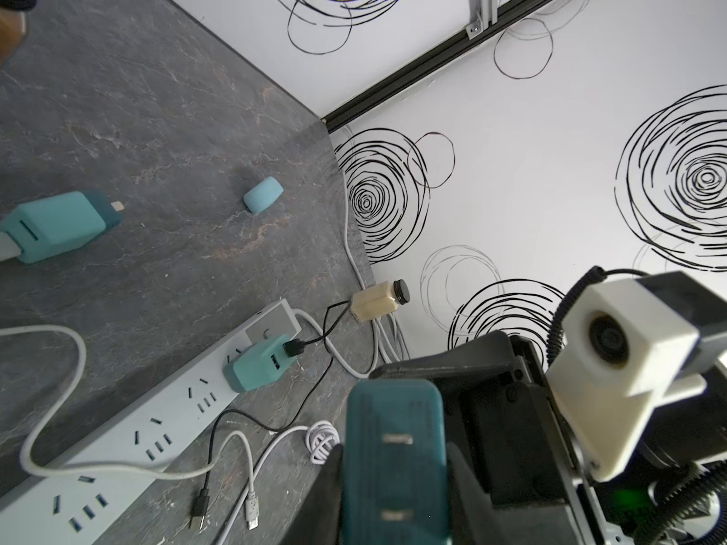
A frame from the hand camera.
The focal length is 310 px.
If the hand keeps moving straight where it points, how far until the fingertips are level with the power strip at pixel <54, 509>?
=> 2.6 centimeters
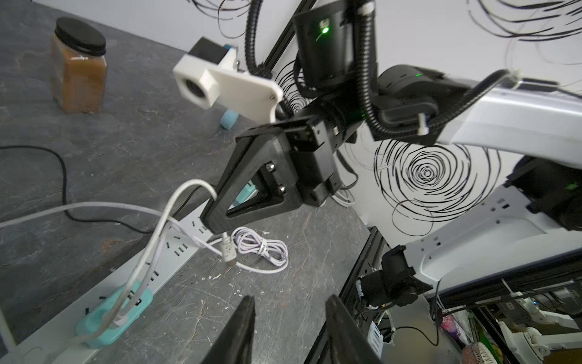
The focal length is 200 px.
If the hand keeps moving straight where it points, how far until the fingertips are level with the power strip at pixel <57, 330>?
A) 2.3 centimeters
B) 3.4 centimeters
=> B
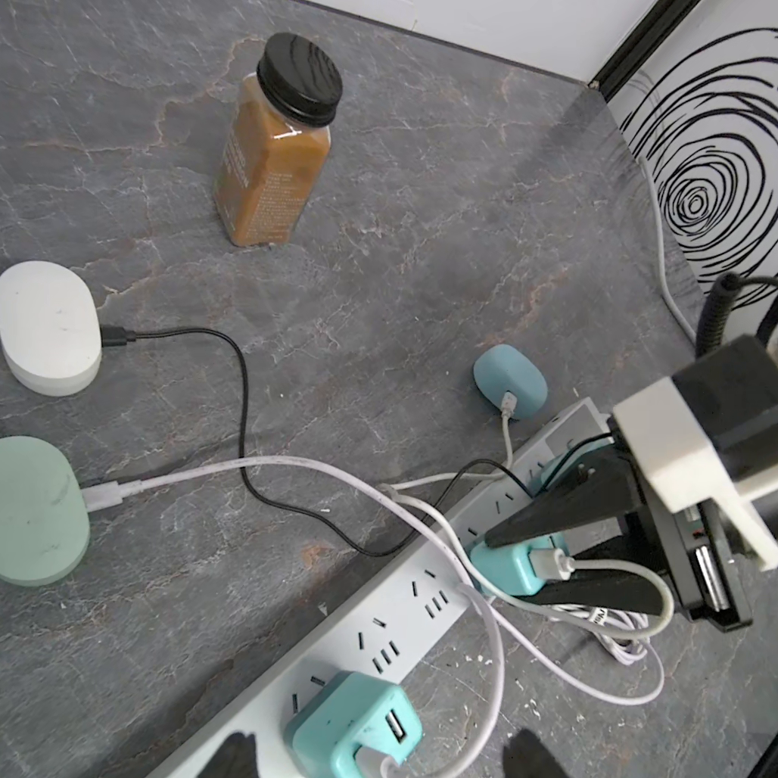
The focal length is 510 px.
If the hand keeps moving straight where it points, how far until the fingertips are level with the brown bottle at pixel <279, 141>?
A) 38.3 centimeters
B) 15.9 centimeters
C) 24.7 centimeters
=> C
